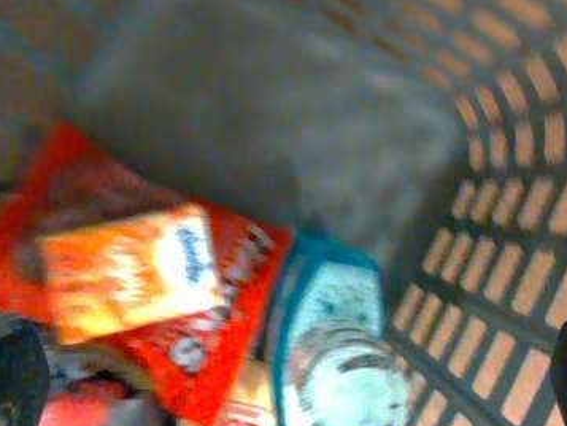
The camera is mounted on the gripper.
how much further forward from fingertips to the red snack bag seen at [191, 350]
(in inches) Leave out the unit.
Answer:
5.0
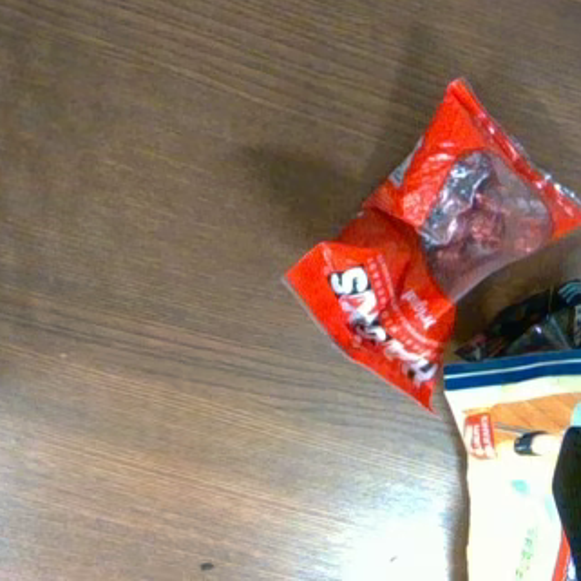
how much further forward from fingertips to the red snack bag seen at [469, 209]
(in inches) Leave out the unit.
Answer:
8.5
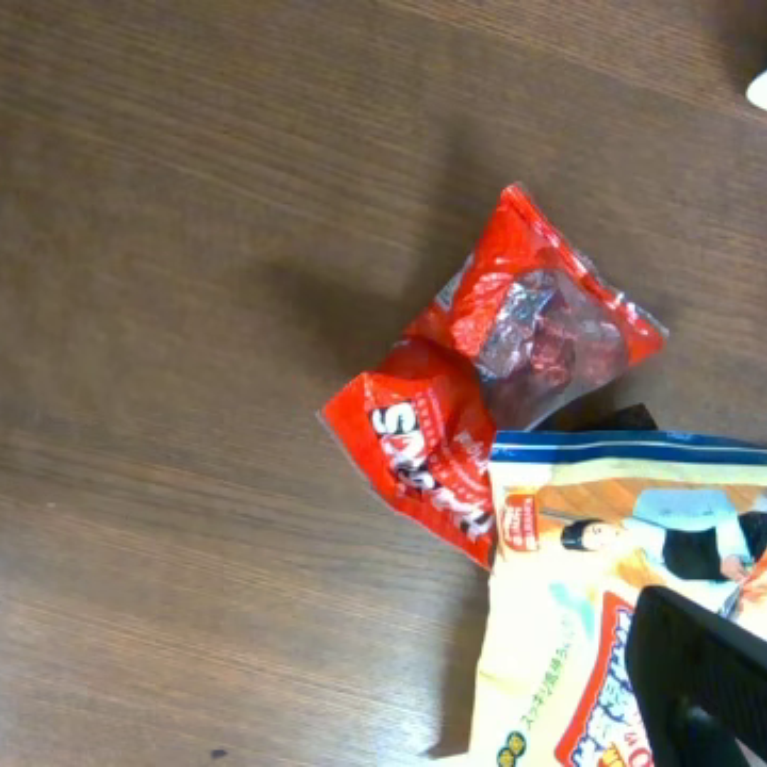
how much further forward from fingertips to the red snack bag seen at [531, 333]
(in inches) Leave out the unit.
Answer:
8.8
